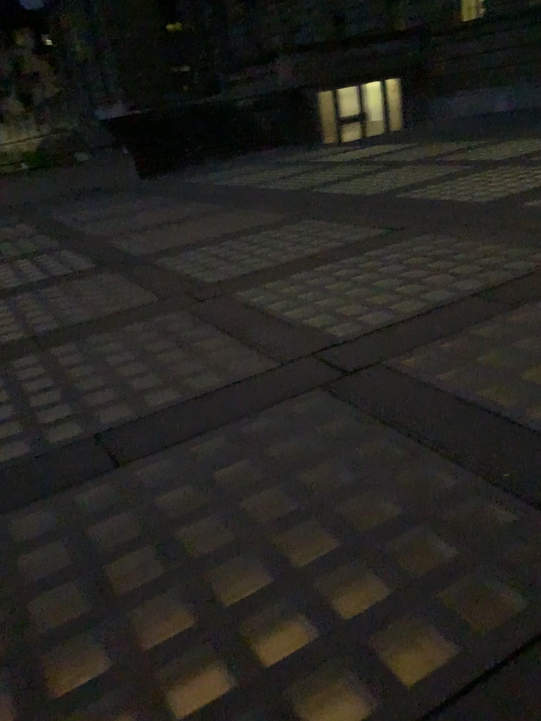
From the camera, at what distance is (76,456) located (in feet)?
9.39

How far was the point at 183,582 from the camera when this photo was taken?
201cm

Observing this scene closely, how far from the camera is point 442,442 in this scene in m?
2.53

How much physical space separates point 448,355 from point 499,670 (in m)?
1.99

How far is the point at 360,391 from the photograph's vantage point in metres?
3.08

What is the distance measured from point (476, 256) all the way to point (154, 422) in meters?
3.10

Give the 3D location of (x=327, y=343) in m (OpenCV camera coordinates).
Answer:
(0.36, -0.06, 3.70)

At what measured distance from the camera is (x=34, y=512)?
2.49m

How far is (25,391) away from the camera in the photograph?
12.0 feet

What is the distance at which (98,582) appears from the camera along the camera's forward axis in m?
2.06

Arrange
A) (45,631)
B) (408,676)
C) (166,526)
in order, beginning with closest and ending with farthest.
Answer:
1. (408,676)
2. (45,631)
3. (166,526)

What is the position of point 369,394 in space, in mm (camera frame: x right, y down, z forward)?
(506, 211, 3041)

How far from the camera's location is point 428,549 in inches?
78.5

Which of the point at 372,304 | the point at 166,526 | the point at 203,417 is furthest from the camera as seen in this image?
the point at 372,304

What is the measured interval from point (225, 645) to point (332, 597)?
350 mm

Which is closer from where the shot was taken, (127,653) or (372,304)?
(127,653)

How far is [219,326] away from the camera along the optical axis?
4266 millimetres

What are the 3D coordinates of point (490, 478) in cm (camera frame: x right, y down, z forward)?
(83, 47, 225)

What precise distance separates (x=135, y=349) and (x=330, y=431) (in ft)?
5.96

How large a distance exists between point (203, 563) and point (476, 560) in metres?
0.90

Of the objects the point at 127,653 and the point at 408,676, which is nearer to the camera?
the point at 408,676

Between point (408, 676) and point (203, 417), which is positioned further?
point (203, 417)

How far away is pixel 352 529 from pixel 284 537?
9.5 inches
